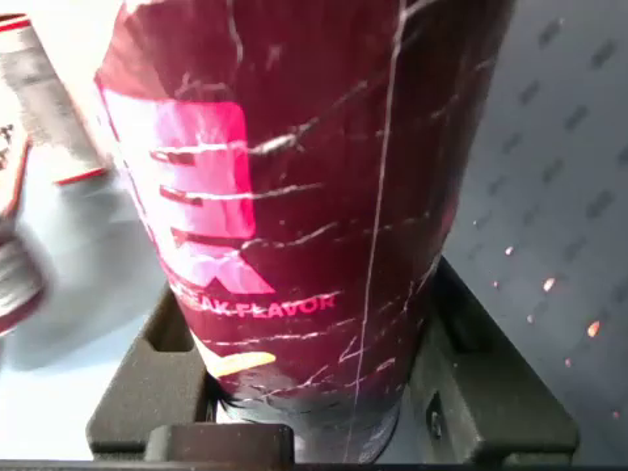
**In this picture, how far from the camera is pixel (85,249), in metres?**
0.33 m.

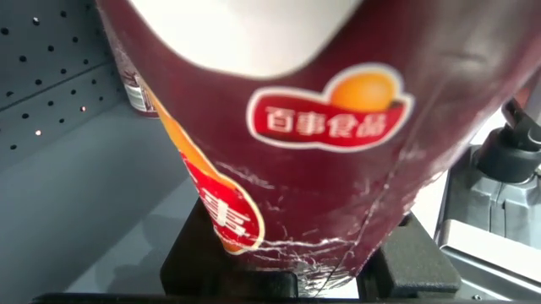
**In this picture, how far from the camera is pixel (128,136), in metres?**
0.32 m.

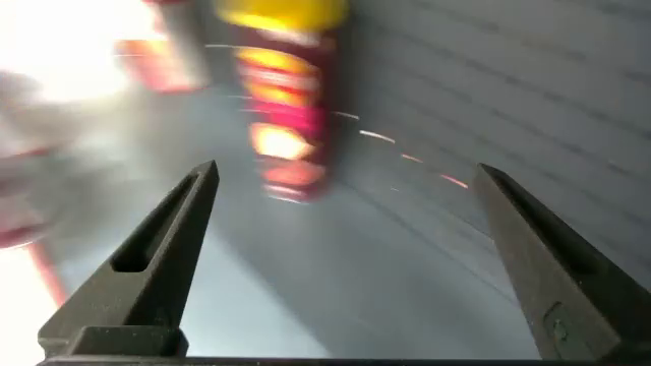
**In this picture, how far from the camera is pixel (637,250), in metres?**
0.22 m.

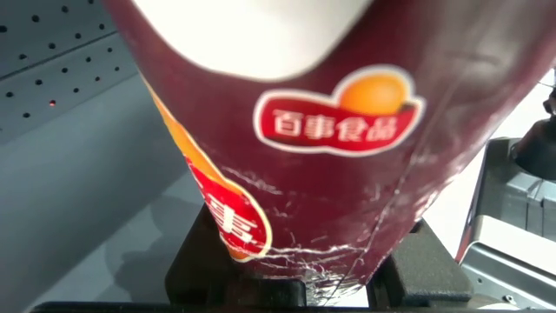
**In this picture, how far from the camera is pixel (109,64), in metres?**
0.31 m.

